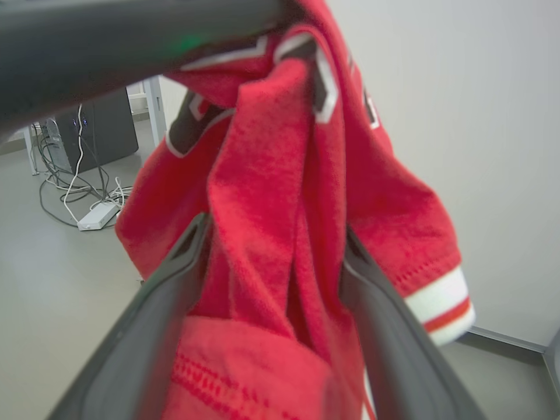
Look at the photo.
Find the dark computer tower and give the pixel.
(100, 128)
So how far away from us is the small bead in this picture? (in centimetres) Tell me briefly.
I can't spot any small bead.
